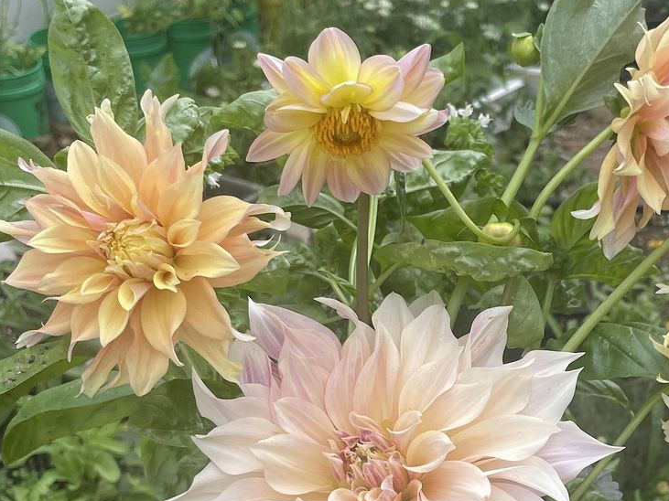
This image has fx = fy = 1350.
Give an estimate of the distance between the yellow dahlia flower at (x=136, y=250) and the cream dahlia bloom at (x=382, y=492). about 14.1 centimetres
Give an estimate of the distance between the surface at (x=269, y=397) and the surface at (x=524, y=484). about 11.9 centimetres
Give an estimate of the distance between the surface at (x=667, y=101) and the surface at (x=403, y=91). about 12.0 centimetres
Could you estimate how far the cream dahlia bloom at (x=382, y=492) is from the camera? about 57.2 centimetres
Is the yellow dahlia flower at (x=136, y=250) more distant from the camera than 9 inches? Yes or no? yes
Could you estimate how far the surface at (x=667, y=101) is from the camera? about 60.5 centimetres
